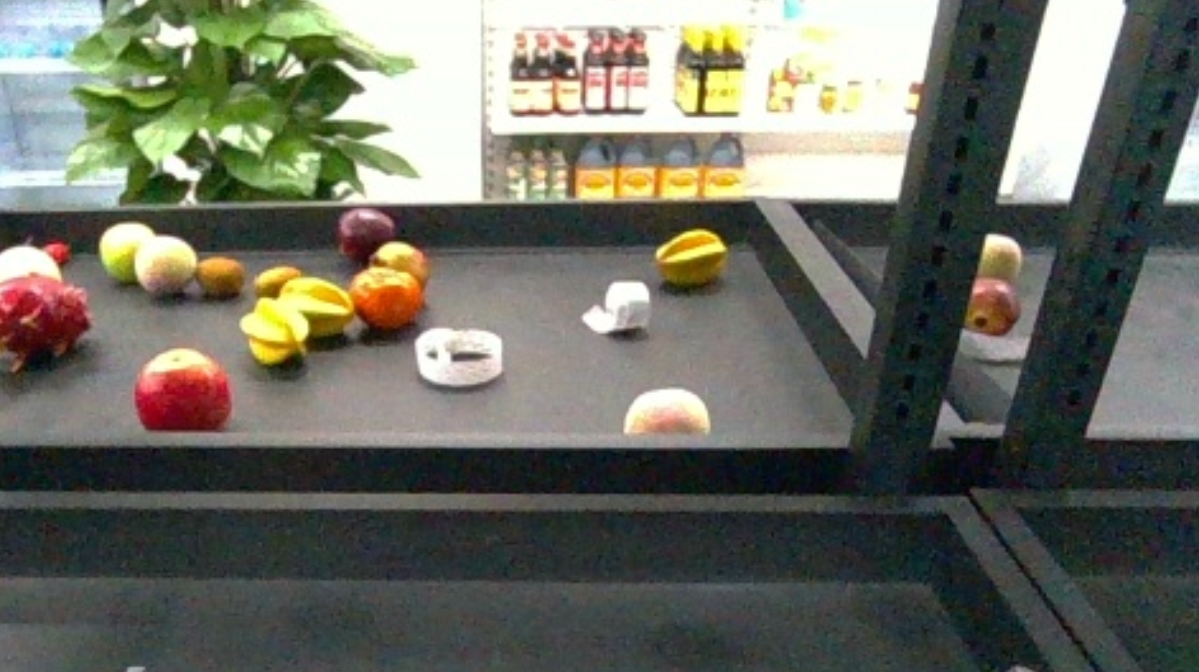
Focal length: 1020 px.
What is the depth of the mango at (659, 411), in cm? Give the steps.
True size ≈ 7.4 cm
Edge pixels: (626, 413), (705, 410)
Size in pixels = sqrt((705 - 626)^2 + (413 - 410)^2) = 79 px
Distance = focal length * true size / size in pixels = 1020 * 7.4 / 79 = 95.5 cm
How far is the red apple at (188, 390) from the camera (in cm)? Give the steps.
True size ≈ 9.4 cm
Edge pixels: (133, 390), (230, 390)
Size in pixels = 230 - 133 = 97 px
Distance = focal length * true size / size in pixels = 1020 * 9.4 / 97 = 98.8 cm
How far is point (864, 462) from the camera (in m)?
0.792
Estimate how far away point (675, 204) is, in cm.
147.6
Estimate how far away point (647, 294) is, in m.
1.235
